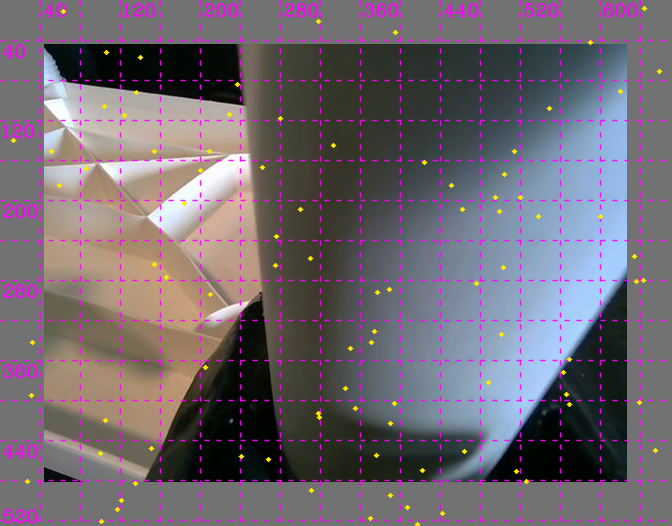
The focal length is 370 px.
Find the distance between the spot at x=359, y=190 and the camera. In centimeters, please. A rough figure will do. 5
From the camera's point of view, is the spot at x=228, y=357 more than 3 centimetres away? Yes.
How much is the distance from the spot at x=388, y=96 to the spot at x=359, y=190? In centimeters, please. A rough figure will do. 1
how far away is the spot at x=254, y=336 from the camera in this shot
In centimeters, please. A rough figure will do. 7
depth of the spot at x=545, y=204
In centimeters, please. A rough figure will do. 5
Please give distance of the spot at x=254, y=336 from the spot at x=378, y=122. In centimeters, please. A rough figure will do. 4
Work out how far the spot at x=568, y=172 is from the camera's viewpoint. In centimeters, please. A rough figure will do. 5
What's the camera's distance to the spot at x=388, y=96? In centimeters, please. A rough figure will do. 4
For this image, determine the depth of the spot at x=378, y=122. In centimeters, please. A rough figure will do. 4
